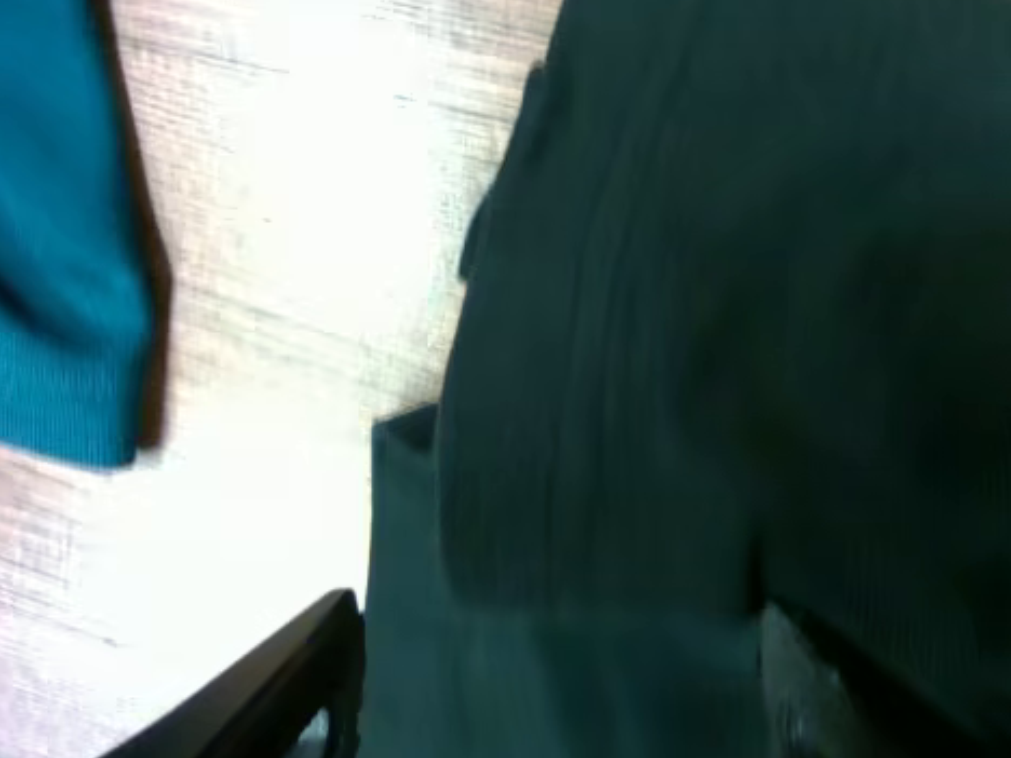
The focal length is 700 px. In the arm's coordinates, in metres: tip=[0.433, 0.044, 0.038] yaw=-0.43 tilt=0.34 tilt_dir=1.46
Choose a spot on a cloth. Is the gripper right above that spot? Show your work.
Cloth: at (11, 290)
Going straight down, the gripper lands at: (585, 526)
Gap right in the image ≈ -0.113 m
Gap up in the image ≈ 0.044 m
Image right, in the arm's axes = (cos(yaw), sin(yaw)) = (cos(-0.43), sin(-0.43)) = (0.909, -0.417)
Image up, in the arm's axes = (-sin(yaw), cos(yaw)) = (0.417, 0.909)
Move = gap right × image right + gap up × image up = -0.113 × (0.909, -0.417) + 0.044 × (0.417, 0.909) = (-0.084, 0.087) m
New position = tip + move = (0.433, 0.044) + (-0.084, 0.087) = (0.349, 0.131) m
Length of the move = √((-0.084)² + 0.087²) = 0.121 m
Lined up (within 0.02 m)? 0.121 ≥ 0.02, so no
